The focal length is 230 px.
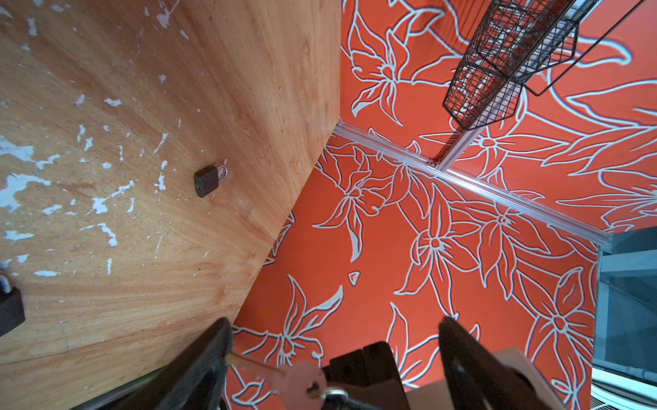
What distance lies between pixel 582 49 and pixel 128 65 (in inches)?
24.79

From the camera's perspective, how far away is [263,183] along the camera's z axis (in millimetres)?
467

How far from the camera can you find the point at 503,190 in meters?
0.769

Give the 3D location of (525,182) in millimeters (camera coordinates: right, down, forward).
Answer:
(580, -42, 699)

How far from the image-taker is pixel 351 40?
572 millimetres

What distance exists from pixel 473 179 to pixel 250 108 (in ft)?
2.454

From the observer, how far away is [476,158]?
2.329 feet

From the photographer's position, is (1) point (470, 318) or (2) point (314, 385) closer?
(2) point (314, 385)

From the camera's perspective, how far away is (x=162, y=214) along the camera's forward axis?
26.5 centimetres

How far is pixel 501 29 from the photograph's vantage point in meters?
0.413

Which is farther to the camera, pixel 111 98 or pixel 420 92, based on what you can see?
pixel 420 92

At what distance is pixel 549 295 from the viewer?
0.683 metres

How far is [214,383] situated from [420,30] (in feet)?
1.989

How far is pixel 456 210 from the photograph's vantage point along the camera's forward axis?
777 mm

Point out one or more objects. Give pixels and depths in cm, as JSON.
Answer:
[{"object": "silver key", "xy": [284, 376], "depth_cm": 8.9}]

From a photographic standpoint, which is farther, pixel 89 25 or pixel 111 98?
pixel 111 98

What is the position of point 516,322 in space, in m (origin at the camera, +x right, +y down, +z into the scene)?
(0.524, 0.338, 0.660)

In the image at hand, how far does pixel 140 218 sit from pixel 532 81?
67.7cm
